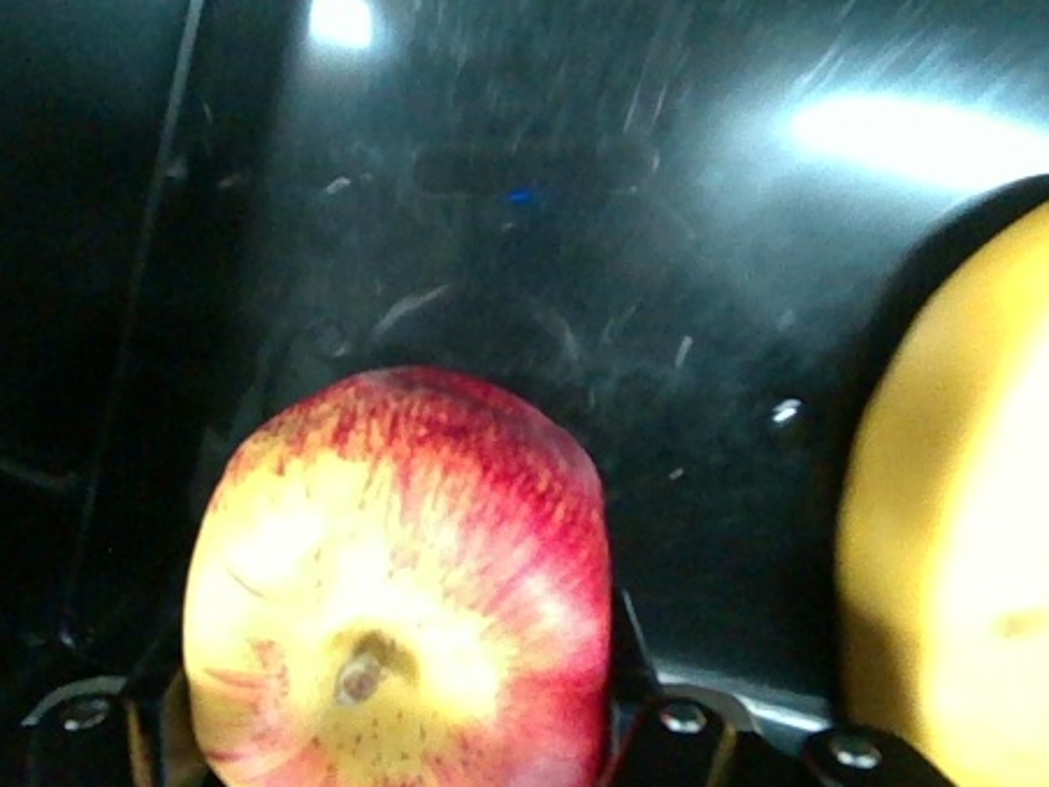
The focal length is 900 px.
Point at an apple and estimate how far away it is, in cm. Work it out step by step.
Position in the image: (400, 616)
Endpoints: (184, 619), (611, 619)
Apparent size = 611 − 184 = 427 px
Real size ≈ 6.0 cm
Distance = focal length × real size / apparent size = 900 × 6.0 / 427 = 12.6 cm
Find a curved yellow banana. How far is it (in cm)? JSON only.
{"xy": [980, 551], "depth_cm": 16.1}
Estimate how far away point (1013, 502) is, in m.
0.16
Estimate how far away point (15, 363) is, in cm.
16.8
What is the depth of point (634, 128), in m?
0.19
